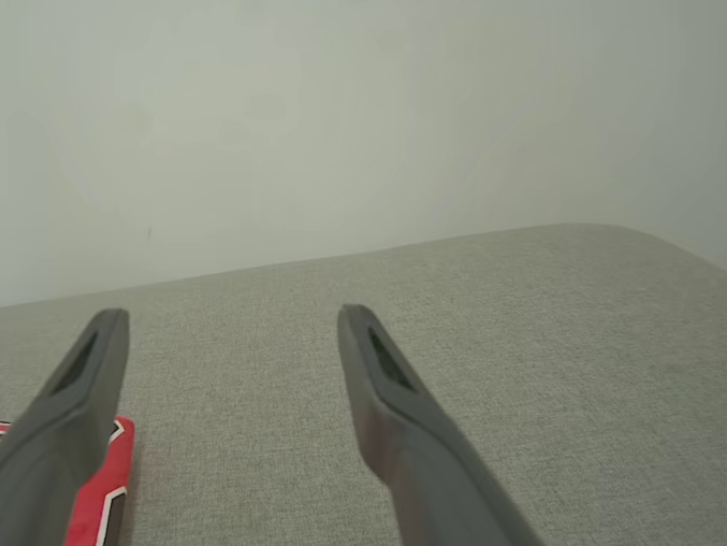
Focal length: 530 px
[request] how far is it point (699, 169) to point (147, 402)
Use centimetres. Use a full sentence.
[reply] A string stretched from point (699, 169) to point (147, 402) would measure 68.5cm.
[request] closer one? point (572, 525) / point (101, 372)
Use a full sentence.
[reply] Of the two, point (572, 525) and point (101, 372), the one nearest the camera is point (101, 372).
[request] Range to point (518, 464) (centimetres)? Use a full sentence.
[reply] From where the picture was taken, point (518, 464) is about 25.6cm away.
